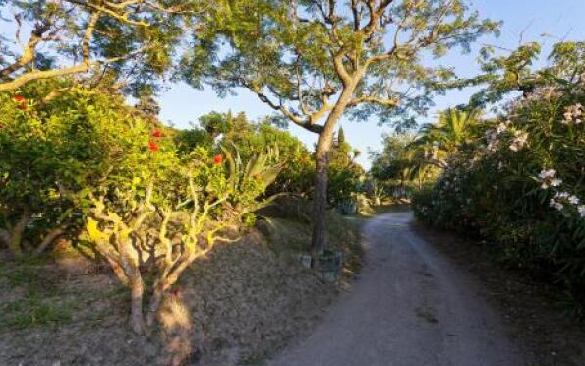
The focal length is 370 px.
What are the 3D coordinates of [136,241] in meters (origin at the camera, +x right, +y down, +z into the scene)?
(-2.81, 1.05, 6.78)

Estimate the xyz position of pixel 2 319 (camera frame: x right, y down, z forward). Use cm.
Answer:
(-332, 156, 434)

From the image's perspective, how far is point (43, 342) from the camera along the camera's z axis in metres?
4.11

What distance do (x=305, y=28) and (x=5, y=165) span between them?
664 centimetres

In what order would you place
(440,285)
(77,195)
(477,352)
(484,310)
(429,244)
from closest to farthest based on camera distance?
(77,195)
(477,352)
(484,310)
(440,285)
(429,244)

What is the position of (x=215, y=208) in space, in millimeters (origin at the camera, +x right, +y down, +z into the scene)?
(-1452, 476, 7113)

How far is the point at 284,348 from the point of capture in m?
5.61

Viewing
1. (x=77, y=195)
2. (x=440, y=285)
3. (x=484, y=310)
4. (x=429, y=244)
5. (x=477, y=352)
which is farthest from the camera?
(x=429, y=244)

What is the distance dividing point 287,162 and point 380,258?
4.31 meters

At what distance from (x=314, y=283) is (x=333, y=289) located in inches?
20.8

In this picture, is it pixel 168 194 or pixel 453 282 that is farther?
pixel 453 282

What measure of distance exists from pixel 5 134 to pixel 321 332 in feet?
17.4

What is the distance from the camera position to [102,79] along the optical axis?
11.3 metres

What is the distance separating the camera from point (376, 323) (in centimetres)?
668

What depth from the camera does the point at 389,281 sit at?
9.27 meters

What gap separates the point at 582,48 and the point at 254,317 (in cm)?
1257

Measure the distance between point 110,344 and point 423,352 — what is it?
4303 millimetres

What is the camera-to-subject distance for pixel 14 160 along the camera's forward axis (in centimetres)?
467

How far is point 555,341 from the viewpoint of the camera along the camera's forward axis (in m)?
5.98

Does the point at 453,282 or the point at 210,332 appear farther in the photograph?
the point at 453,282

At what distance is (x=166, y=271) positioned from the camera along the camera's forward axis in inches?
202

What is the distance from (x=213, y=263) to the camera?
7.05 m

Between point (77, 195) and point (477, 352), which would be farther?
point (477, 352)
